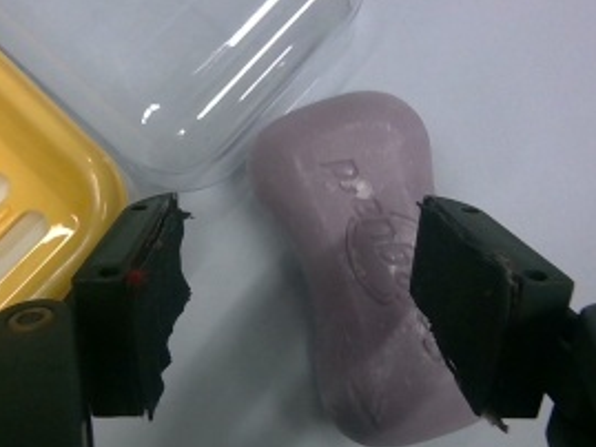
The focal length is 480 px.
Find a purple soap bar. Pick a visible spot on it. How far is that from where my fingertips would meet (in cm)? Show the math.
Where the fingertips would meet: at (297, 225), depth ≈ 11.2 cm
Purple soap bar: at (342, 156), depth ≈ 12.3 cm
Ahead = object depth − fingertip depth = 12.3 − 11.2 = 1.1 cm
Right of the fingertips ≈ 1.2 cm
Down from the fingertips ≈ -1.8 cm
Distance = √(ahead² + right² + down²) = √(1.1² + 1.2² + (-1.8)²) = 2.4 cm
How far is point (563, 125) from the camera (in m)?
0.15
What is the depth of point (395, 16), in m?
0.16
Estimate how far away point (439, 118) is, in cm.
15.7
